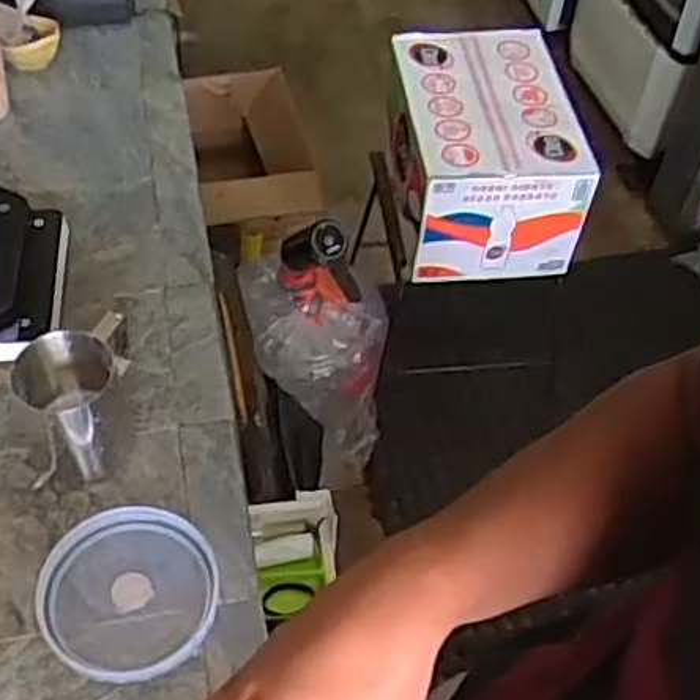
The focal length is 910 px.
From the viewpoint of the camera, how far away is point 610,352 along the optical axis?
7.384 feet

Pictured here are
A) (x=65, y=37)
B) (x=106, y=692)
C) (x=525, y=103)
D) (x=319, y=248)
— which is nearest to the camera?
(x=106, y=692)

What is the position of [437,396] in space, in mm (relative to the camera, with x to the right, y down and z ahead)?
(181, 97, 1889)

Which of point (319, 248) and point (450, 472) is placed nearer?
point (319, 248)

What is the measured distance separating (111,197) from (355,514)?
105.4 cm

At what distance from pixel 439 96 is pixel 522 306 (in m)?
0.73

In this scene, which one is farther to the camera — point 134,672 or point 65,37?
point 65,37

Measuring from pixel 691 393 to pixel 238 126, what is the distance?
7.223ft

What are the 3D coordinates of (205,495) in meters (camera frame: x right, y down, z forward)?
(-0.106, 0.107, 0.664)

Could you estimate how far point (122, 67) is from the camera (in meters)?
1.01

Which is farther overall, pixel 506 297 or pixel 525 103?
pixel 506 297

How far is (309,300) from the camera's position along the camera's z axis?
1540mm

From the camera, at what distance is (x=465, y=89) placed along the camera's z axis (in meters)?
1.61

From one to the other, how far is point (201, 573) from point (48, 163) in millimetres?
484

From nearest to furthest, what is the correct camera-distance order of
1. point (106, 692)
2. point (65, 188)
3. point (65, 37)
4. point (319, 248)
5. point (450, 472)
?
point (106, 692), point (65, 188), point (65, 37), point (319, 248), point (450, 472)

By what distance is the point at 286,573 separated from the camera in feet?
2.87

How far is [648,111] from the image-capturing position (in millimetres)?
2491

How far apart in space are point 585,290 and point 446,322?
0.35 meters

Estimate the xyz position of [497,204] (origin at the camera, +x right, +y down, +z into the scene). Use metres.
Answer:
(0.237, -0.234, 1.483)

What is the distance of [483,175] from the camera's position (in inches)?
57.17

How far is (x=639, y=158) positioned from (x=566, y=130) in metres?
1.06

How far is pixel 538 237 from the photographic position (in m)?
1.56

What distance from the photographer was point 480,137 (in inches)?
59.64
